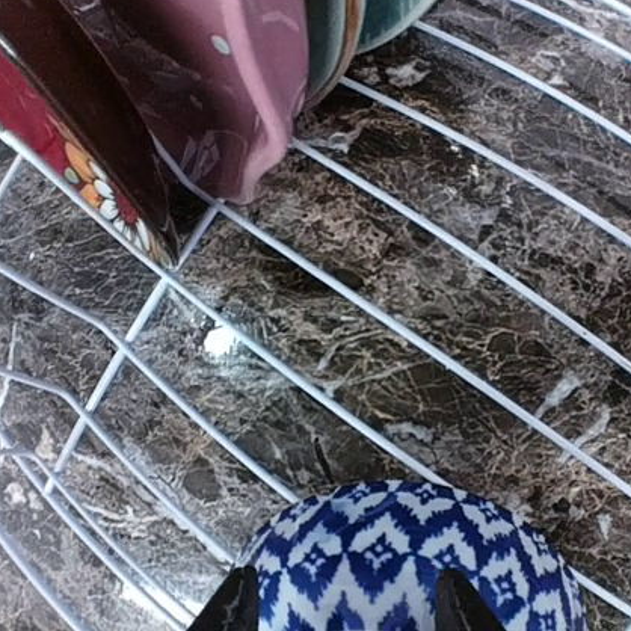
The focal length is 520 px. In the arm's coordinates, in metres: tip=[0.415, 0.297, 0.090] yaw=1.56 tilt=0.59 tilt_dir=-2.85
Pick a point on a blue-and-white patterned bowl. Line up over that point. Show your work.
Blue-and-white patterned bowl: at (347, 562)
Going straight down, the gripper lands at: (358, 573)
Gap right in the image ≈ -0.003 m
Gap up in the image ≈ 0.001 m
Image right, in the arm's axes = (cos(yaw), sin(yaw)) = (cos(1.56), sin(1.56)) = (0.011, 1.000)
Image up, in the arm's axes = (-sin(yaw), cos(yaw)) = (-1.000, 0.011)
Move = gap right × image right + gap up × image up = -0.003 × (0.011, 1.000) + 0.001 × (-1.000, 0.011) = (-0.001, -0.003) m
Target = tip + move = (0.415, 0.297) + (-0.001, -0.003) = (0.414, 0.294) m
Distance to move = √((-0.001)² + (-0.003)²) = 0.003 m
Already lined up (within 0.02 m)? 0.003 < 0.02, so yes
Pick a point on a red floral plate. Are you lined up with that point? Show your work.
Red floral plate: at (5, 33)
Going straight down, the gripper lands at: (358, 573)
Gap right in the image ≈ -0.048 m
Gap up in the image ≈ 0.098 m
Image right, in the arm's axes = (cos(yaw), sin(yaw)) = (cos(1.56), sin(1.56)) = (0.011, 1.000)
Image up, in the arm's axes = (-sin(yaw), cos(yaw)) = (-1.000, 0.011)
Move = gap right × image right + gap up × image up = -0.048 × (0.011, 1.000) + 0.098 × (-1.000, 0.011) = (-0.099, -0.047) m
Target = tip + move = (0.415, 0.297) + (-0.099, -0.047) = (0.316, 0.250) m
Distance to move = √((-0.099)² + (-0.047)²) = 0.110 m
Lined up (within 0.02 m)? 0.110 ≥ 0.02, so no
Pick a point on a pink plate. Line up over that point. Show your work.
Pink plate: at (206, 46)
Going straight down, the gripper lands at: (358, 573)
Gap right in the image ≈ -0.036 m
Gap up in the image ≈ 0.126 m
Image right, in the arm's axes = (cos(yaw), sin(yaw)) = (cos(1.56), sin(1.56)) = (0.011, 1.000)
Image up, in the arm's axes = (-sin(yaw), cos(yaw)) = (-1.000, 0.011)
Move = gap right × image right + gap up × image up = -0.036 × (0.011, 1.000) + 0.126 × (-1.000, 0.011) = (-0.126, -0.035) m
Target = tip + move = (0.415, 0.297) + (-0.126, -0.035) = (0.289, 0.262) m
Distance to move = √((-0.126)² + (-0.035)²) = 0.131 m
Already lined up (within 0.02 m)? 0.131 ≥ 0.02, so no
